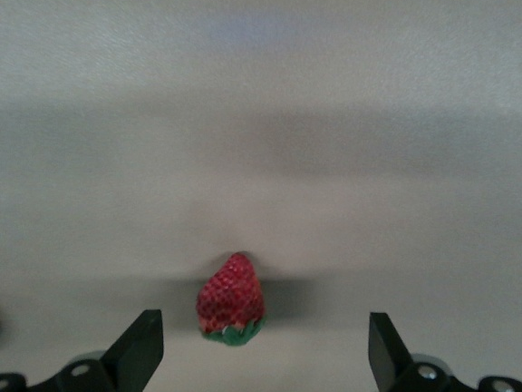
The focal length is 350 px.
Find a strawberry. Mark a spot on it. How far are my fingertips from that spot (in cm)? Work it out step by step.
Where the fingertips would meet: at (269, 318), depth ≈ 16.4 cm
Strawberry: at (230, 308), depth ≈ 15.0 cm
Forward = object depth − fingertip depth = 15.0 − 16.4 = -1.4 cm
Right of the fingertips ≈ -1.6 cm
Down from the fingertips ≈ -1.0 cm
Distance = √(forward² + right² + down²) = √((-1.4)² + (-1.6)² + (-1.0)²) = 2.3 cm
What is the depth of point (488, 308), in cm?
19.3
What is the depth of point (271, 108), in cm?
15.3
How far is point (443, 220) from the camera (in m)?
0.176
